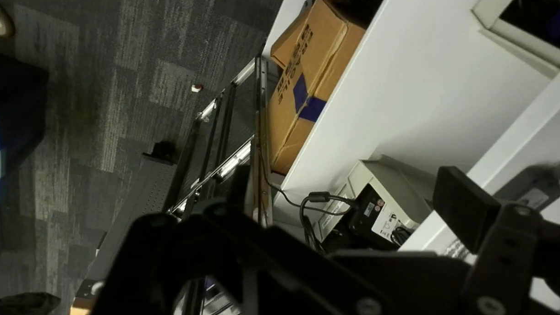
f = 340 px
Prompt: Report the depth value at pixel (x=63, y=245).
Response: 7.4 ft

Prompt: Seen from the camera, which is farther off, pixel (x=132, y=125) or pixel (x=28, y=125)?
Response: pixel (x=132, y=125)

Prompt: Depth comparison between pixel (x=261, y=208) and pixel (x=211, y=58): which is farther?
Response: pixel (x=211, y=58)

Prompt: Estimate how far pixel (x=63, y=245) lies from pixel (x=132, y=125) in the physical scene.
Response: 3.7 ft

Prompt: Report the depth value at pixel (x=310, y=52).
Response: 2.4 ft

